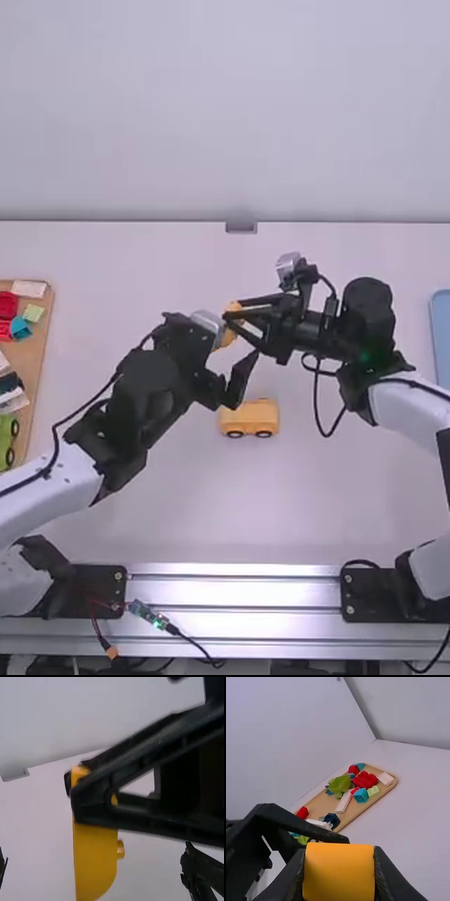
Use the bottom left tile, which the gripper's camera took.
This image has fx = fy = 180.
Query: Depth to the yellow block at (95, 864), please. Measure in centimeters.
Result: around 8.8cm
Query: How far is the yellow block at (95, 864) laterally from where the fingertips are in centimeters?
Result: right: 0.2cm
